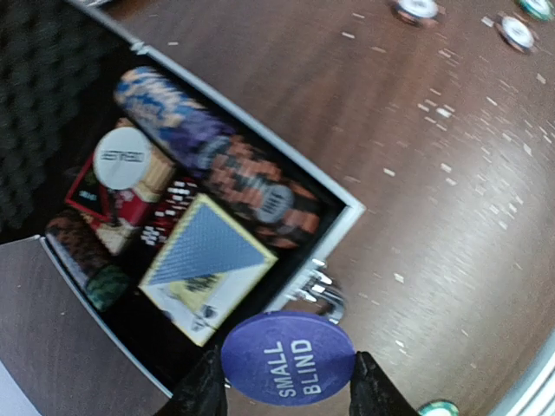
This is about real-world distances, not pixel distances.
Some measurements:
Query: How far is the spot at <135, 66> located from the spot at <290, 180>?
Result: Around 14.9 cm
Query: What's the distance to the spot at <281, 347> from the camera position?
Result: Around 8.0 cm
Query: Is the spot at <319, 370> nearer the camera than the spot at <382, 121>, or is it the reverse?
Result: The spot at <319, 370>
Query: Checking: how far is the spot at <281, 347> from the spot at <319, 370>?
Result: Around 1.5 cm
